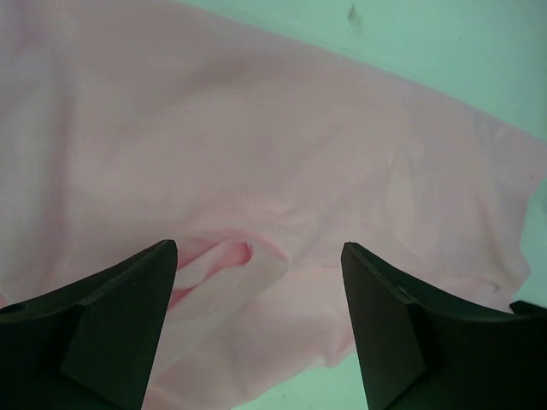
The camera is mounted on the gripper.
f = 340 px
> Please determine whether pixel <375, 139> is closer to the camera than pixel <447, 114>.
yes
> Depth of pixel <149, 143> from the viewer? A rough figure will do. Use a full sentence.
The distance between the lens and pixel <149, 143> is 198 mm.
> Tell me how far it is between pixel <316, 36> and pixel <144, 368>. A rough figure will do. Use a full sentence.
The distance of pixel <316, 36> from pixel <144, 368> is about 238 mm.
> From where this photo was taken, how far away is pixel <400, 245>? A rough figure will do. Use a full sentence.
Pixel <400, 245> lies at roughly 318 mm from the camera.
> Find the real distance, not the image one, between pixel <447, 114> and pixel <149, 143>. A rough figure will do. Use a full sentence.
The segment joining pixel <447, 114> and pixel <149, 143> has a length of 288 mm.
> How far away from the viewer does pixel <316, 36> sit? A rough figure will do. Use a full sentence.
The camera depth at pixel <316, 36> is 245 mm.
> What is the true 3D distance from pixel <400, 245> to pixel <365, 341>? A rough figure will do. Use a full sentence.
The direct distance between pixel <400, 245> and pixel <365, 341> works out to 227 mm.
